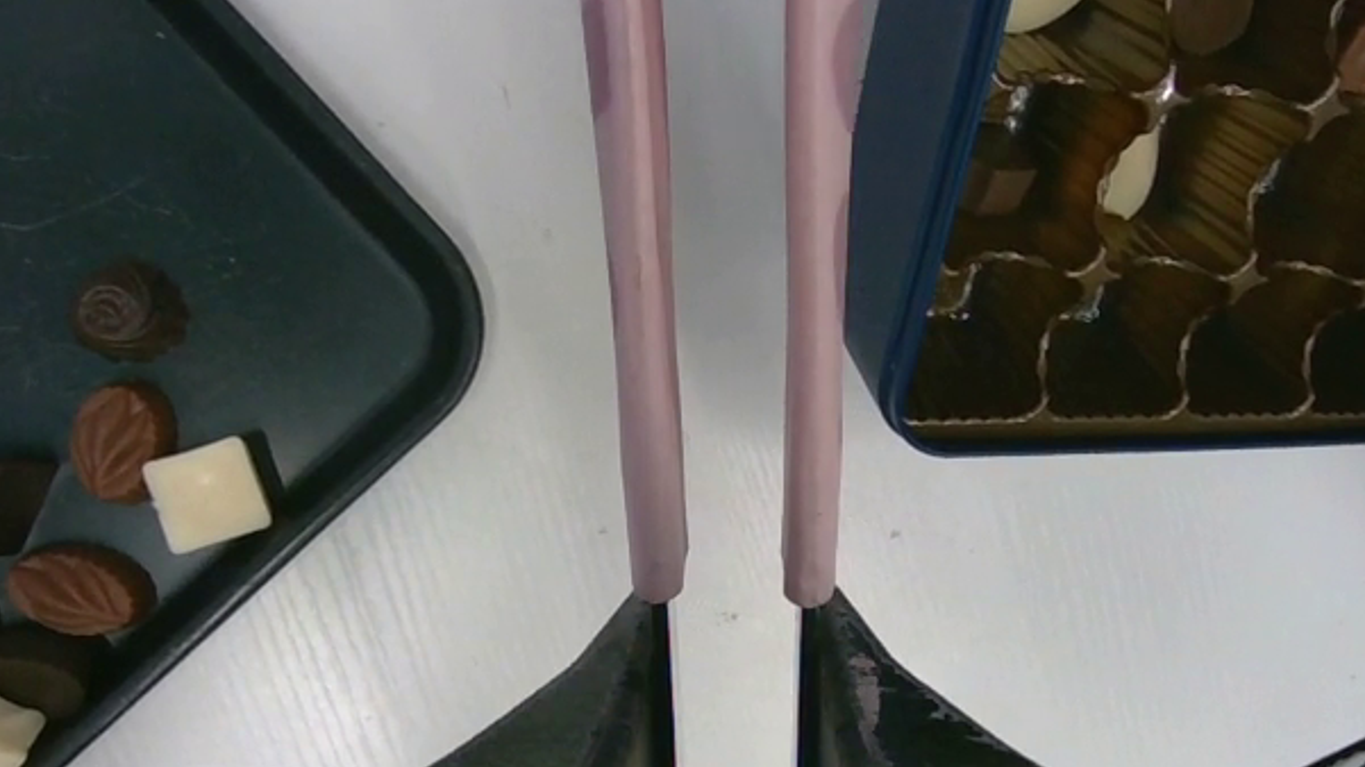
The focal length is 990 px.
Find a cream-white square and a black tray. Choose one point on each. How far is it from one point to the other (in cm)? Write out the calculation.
Cream-white square: pixel (203, 482), depth ≈ 27.3 cm
Black tray: pixel (44, 119), depth ≈ 27.4 cm
Difference in the image plane ≈ 11.2 cm
Depth difference = 27.4 - 27.3 = 0.1 cm
Total distance = √(difference in the image plane² + depth difference²) = √(11.2² + 0.1²) = 11.2 cm
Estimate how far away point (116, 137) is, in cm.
27.8
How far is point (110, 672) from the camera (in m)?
0.273
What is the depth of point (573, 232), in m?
0.314
